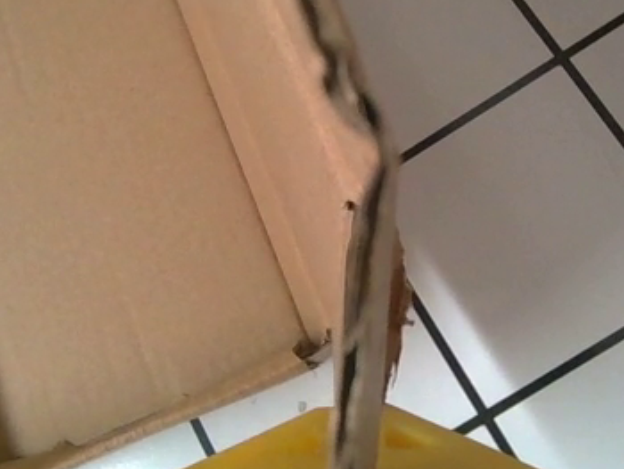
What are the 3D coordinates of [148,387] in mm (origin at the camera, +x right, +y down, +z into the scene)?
(-65, 60, 286)

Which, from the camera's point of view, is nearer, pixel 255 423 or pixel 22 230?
pixel 255 423

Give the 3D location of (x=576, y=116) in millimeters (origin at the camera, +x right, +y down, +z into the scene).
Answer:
(103, -46, 268)

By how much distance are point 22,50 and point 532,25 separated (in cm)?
22.3

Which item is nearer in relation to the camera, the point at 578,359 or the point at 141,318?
the point at 578,359

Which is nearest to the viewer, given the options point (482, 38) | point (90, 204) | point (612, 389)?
point (612, 389)

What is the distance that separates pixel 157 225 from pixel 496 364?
5.73 inches

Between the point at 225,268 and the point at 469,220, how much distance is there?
0.099 m

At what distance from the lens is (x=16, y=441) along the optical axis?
0.956ft

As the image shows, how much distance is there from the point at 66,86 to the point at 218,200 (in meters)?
0.089

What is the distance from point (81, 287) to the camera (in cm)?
29.6

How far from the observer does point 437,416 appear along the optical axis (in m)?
0.266

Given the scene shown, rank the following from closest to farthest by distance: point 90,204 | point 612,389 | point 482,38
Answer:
point 612,389
point 482,38
point 90,204

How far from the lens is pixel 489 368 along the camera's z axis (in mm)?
264

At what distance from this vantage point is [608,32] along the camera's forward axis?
269 millimetres

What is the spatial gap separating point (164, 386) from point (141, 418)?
15mm

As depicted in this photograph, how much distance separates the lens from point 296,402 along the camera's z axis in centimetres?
27.9

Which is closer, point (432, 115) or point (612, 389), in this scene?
point (612, 389)

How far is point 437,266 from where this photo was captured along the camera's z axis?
0.896ft

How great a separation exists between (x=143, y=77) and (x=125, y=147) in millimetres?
32

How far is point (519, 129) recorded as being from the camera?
272 mm

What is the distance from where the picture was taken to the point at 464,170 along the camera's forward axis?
27.5 cm

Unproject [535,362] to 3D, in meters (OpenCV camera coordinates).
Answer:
(0.082, 0.047, 0.260)
